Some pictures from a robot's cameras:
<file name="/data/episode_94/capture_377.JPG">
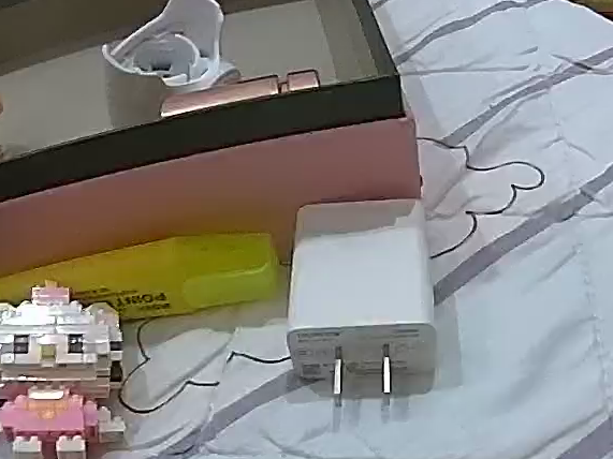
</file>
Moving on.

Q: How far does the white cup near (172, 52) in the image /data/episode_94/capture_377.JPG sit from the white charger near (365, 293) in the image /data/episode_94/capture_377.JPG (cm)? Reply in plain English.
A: The white charger near (365, 293) in the image /data/episode_94/capture_377.JPG and the white cup near (172, 52) in the image /data/episode_94/capture_377.JPG sit about 14.6 centimetres from each other.
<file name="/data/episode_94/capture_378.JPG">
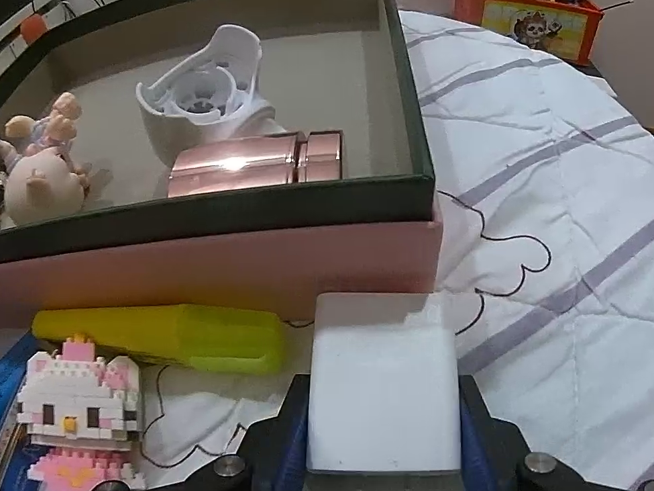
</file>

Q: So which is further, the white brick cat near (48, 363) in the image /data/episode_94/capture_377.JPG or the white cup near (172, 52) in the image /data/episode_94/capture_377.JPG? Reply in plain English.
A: Of the white brick cat near (48, 363) in the image /data/episode_94/capture_377.JPG and the white cup near (172, 52) in the image /data/episode_94/capture_377.JPG, the one with the larger depth is the white cup.
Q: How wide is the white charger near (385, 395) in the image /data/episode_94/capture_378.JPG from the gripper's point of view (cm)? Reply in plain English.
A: The white charger near (385, 395) in the image /data/episode_94/capture_378.JPG measures 3.8 centimetres across.
